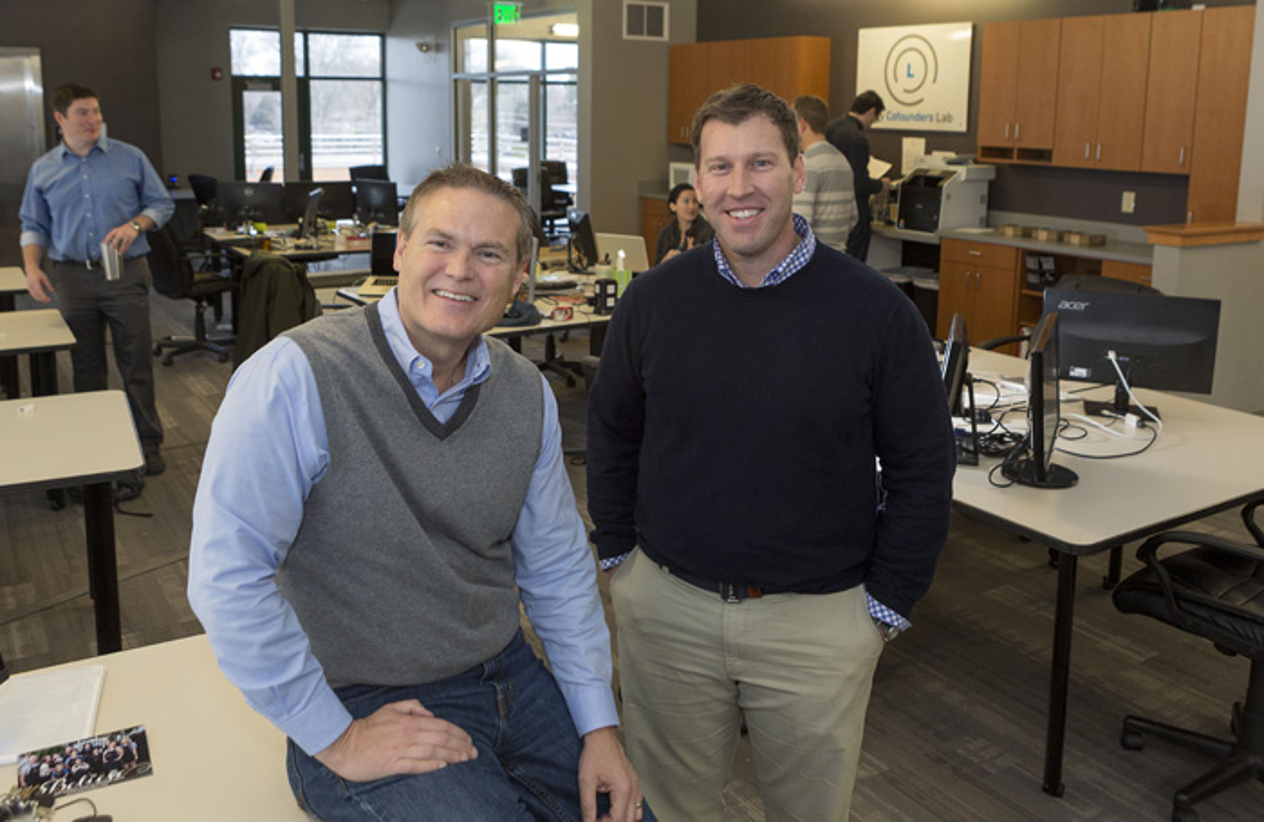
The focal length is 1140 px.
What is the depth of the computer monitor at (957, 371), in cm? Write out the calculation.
Endpoints: (962, 315), (950, 413)
Actual span: about 27.2 cm
Span in pixels = sqrt((962 - 950)^2 + (413 - 315)^2) = 99 px
Depth = focal length * actual span / span in pixels = 1140 * 27.2 / 99 = 313.2 cm
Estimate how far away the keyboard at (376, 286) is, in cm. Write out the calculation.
Endpoints: (360, 286), (394, 287)
Actual span: about 17.4 cm
Span in pixels = sqrt((394 - 360)^2 + (287 - 286)^2) = 34 px
Depth = focal length * actual span / span in pixels = 1140 * 17.4 / 34 = 583.4 cm
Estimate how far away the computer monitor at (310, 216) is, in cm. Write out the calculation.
Endpoints: (317, 187), (308, 238)
Actual span: about 35.6 cm
Span in pixels = sqrt((317 - 308)^2 + (238 - 187)^2) = 52 px
Depth = focal length * actual span / span in pixels = 1140 * 35.6 / 52 = 780.5 cm
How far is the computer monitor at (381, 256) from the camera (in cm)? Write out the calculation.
Endpoints: (383, 231), (383, 276)
Actual span: about 25.2 cm
Span in pixels = 276 - 231 = 45 px
Depth = focal length * actual span / span in pixels = 1140 * 25.2 / 45 = 638.4 cm
